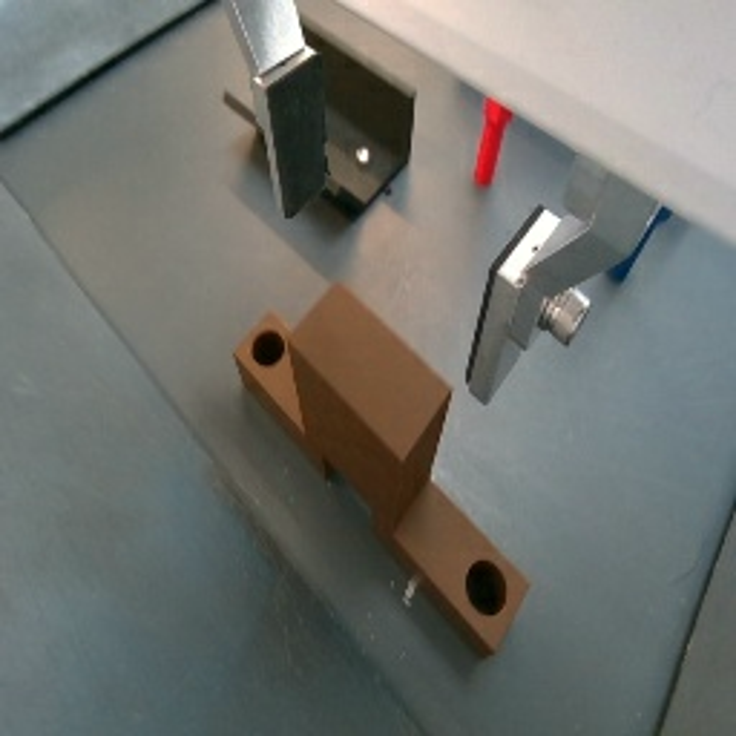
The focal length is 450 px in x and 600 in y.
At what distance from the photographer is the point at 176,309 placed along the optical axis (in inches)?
12.07

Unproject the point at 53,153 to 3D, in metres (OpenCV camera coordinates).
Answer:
(-0.254, -0.133, 0.368)

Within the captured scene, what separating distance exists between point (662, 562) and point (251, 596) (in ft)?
0.71

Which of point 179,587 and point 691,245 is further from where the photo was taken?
point 691,245

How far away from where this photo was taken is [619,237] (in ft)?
0.29

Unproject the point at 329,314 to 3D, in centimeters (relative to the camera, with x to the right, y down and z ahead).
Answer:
(-1.2, -1.6, 18.1)

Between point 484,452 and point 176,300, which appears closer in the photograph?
point 484,452

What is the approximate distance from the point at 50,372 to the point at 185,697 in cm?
15.2

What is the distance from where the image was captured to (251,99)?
0.40 meters

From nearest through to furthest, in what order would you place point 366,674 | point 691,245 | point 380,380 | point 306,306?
point 380,380 < point 366,674 < point 306,306 < point 691,245

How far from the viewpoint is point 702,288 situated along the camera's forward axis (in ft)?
1.03

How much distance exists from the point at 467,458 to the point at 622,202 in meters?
0.19

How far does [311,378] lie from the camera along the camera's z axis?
0.18 m

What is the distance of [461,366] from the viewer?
28.9 centimetres

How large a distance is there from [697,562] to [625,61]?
257 mm

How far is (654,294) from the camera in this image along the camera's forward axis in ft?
1.02

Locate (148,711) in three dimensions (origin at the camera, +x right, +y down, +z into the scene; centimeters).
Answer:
(-7.2, 8.7, 15.0)

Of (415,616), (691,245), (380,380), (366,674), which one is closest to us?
(380,380)

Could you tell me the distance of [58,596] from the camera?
16.1 centimetres

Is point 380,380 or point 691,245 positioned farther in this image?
point 691,245

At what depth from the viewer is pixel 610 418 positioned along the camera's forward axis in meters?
0.28

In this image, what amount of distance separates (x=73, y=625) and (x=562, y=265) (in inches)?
7.04

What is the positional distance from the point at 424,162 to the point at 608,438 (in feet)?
0.68
